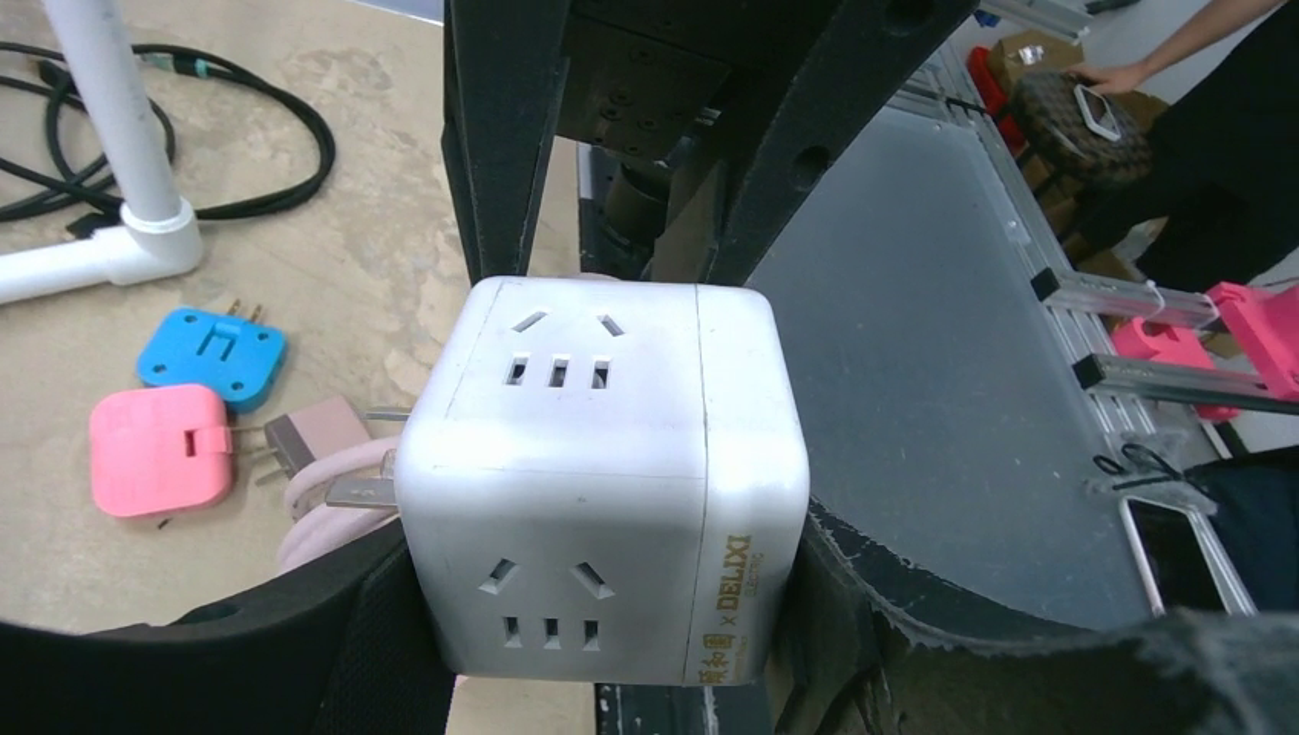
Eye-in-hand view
4 centimetres of clearance, enough for the plug @ column 602, row 424? (Y/N) N.
Compute the depth of the plug @ column 602, row 424 in camera coordinates. I need it in cm. Close to 9.2 centimetres.
